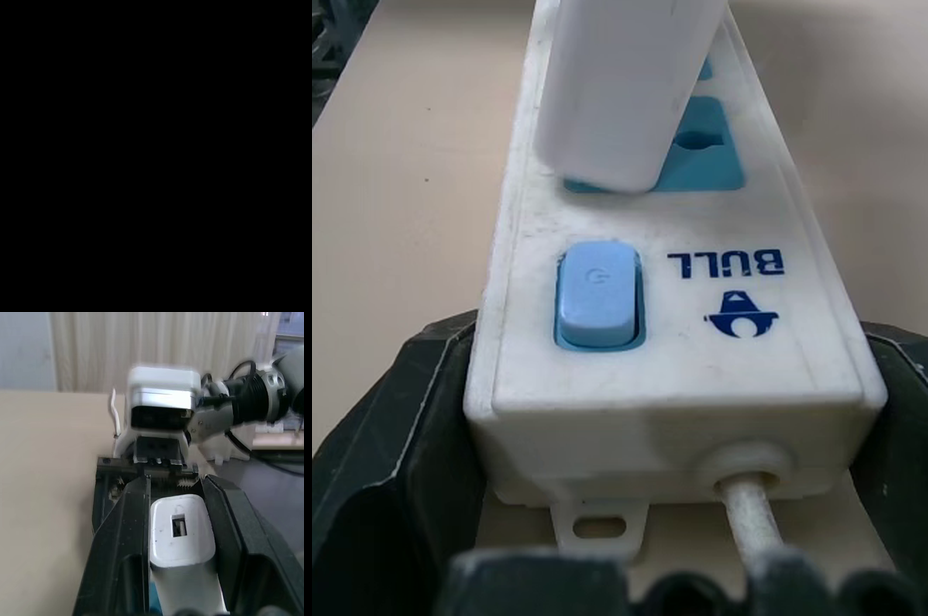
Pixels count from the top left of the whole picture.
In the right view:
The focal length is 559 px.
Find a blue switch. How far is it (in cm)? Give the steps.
Location: (594, 290)
Edges: (558, 294), (637, 294)
Size in the image = 637 − 558 = 79 px
Actual size ≈ 1.1 cm
Depth = focal length × actual size ÷ size in the image = 559 × 1.1 ÷ 79 = 7.8 cm
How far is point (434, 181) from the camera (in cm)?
15.7
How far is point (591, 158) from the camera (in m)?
0.089
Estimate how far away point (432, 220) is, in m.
0.145
